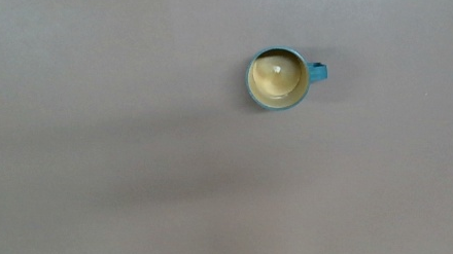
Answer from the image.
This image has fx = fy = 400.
For the cup, is its width over 0.2 m? No
